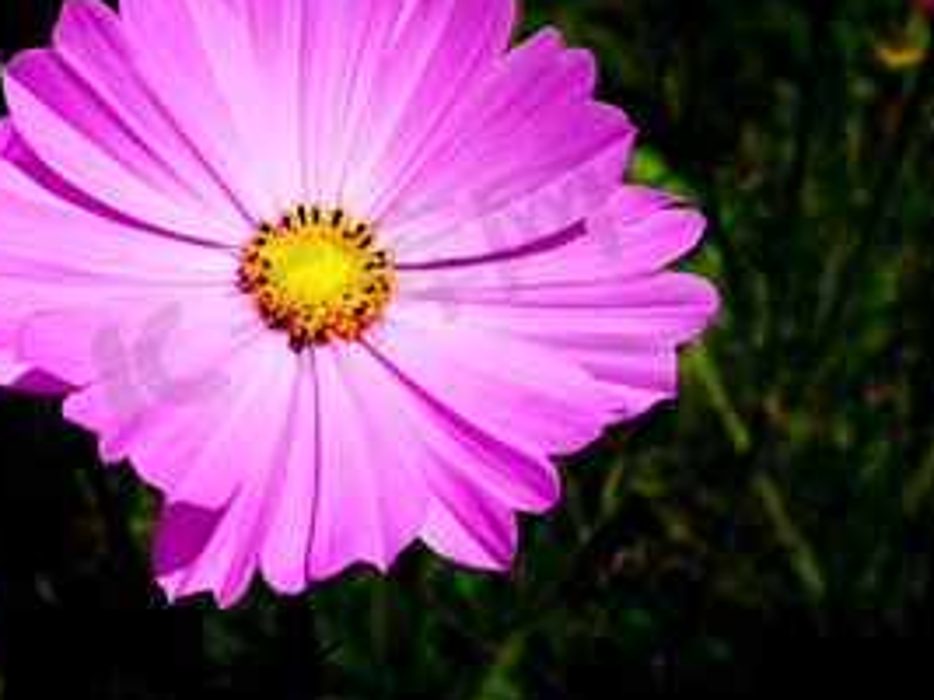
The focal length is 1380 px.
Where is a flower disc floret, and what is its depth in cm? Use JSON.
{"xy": [316, 274], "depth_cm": 14.6}
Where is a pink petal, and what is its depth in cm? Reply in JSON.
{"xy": [54, 264], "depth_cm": 12.8}
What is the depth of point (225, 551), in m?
0.119
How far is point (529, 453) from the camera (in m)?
0.121
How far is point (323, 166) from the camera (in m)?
0.154
